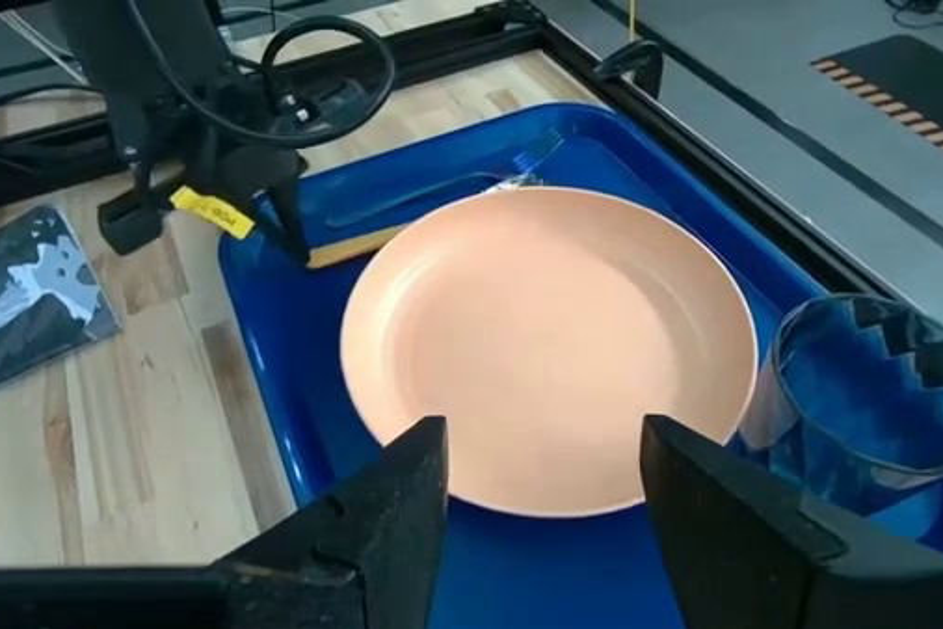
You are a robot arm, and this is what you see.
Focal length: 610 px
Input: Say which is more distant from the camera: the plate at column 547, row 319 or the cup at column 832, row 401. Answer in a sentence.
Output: Of the plate at column 547, row 319 and the cup at column 832, row 401, the one with the larger depth is the plate.
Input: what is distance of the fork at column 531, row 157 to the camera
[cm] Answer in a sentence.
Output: The fork at column 531, row 157 appears at a camera distance of 52.5 cm.
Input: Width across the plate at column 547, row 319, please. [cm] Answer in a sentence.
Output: The plate at column 547, row 319 is roughly 25.2 cm across.
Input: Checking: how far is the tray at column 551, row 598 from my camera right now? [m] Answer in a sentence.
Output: Measured from the camera, the tray at column 551, row 598 is 0.304 m away.
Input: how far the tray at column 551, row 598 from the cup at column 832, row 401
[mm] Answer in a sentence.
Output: distance from the tray at column 551, row 598 to the cup at column 832, row 401 is roughly 174 mm
